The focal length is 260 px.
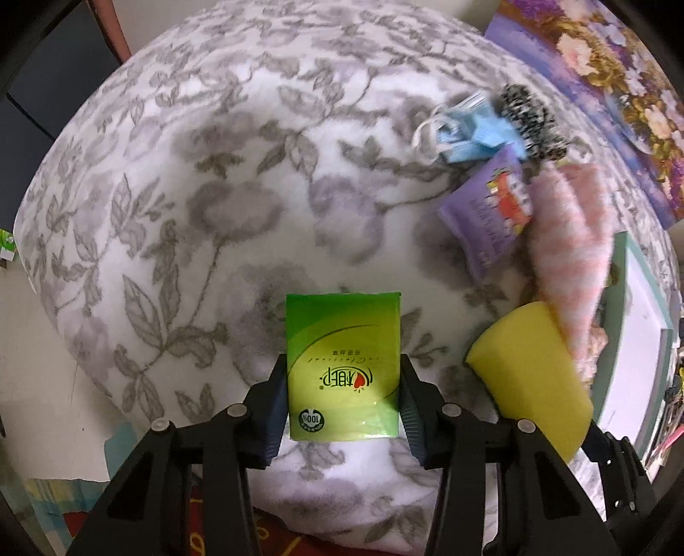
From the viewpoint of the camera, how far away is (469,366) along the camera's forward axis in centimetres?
13.4

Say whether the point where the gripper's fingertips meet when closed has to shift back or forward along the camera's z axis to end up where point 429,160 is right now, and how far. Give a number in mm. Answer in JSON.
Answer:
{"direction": "forward", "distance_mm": 23}

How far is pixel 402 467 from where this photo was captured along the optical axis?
12.2 centimetres

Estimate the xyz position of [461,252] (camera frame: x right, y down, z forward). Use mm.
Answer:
(72, -24, 144)

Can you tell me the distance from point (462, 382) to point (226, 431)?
0.406 ft

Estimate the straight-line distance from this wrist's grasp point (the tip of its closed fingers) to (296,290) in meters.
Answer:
0.043

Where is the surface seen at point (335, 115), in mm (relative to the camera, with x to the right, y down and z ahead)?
(-4, -125, 153)

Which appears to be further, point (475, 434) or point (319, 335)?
point (319, 335)

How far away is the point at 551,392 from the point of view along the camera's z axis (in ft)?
0.327

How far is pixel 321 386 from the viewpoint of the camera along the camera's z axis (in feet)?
0.328

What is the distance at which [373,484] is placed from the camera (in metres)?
0.119

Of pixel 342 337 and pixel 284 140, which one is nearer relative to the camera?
pixel 342 337

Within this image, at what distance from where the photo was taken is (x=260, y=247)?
0.135 metres

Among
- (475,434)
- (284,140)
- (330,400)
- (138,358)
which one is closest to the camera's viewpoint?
(475,434)

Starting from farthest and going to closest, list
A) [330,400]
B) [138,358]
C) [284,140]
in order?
[284,140] → [138,358] → [330,400]

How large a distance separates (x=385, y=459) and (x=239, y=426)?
9.1 centimetres

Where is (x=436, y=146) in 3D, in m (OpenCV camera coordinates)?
(0.065, -0.100, 0.150)

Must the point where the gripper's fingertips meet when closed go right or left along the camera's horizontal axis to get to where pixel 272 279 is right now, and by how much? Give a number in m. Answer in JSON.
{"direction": "left", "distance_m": 0.035}

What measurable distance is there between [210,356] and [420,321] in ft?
0.374

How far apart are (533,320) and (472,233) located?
0.192ft

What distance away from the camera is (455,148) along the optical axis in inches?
5.44

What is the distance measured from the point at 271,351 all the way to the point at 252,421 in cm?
5.5

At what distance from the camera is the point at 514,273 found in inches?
5.74

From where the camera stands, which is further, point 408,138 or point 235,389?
point 408,138

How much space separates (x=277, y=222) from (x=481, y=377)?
140 millimetres

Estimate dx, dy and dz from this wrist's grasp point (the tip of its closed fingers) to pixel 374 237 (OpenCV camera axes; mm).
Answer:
(19, -66, 11)

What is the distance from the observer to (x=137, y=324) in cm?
12.3
